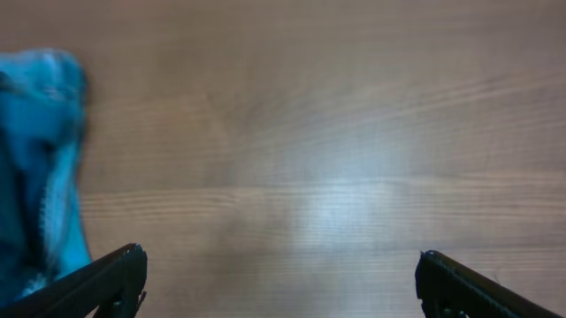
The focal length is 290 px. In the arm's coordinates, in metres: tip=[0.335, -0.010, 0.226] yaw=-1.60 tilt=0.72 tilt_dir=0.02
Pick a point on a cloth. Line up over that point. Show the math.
Cloth: at (44, 252)
Spot straight below the gripper: (290, 244)
Error right in the picture: about -0.256 m
Error up in the picture: about -0.011 m
Picture right, in the arm's axes = (cos(yaw), sin(yaw)) = (cos(-1.60), sin(-1.60)) = (-0.029, -1.000)
Picture up, in the arm's axes = (-sin(yaw), cos(yaw)) = (1.000, -0.029)
Move = error right * picture right + error up * picture up = -0.256 * (-0.029, -1.000) + (-0.011) * (1.000, -0.029) = (-0.004, 0.256) m
New position = tip + move = (0.335, -0.010) + (-0.004, 0.256) = (0.331, 0.246) m
Distance to move = sqrt((-0.004)^2 + 0.256^2) = 0.256 m
Already lined up (within 0.02 m)? 0.256 >= 0.02, so no
